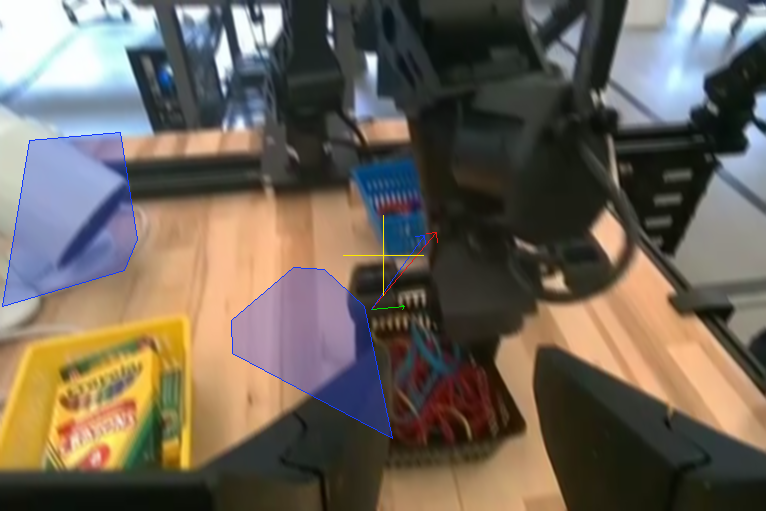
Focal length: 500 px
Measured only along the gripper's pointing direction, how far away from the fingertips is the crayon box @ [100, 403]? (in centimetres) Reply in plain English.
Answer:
Around 20.0 centimetres to go.
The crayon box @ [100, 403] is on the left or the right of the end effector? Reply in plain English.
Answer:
Confirmed: left.
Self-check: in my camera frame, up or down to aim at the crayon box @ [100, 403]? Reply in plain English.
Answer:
Down, in the image.
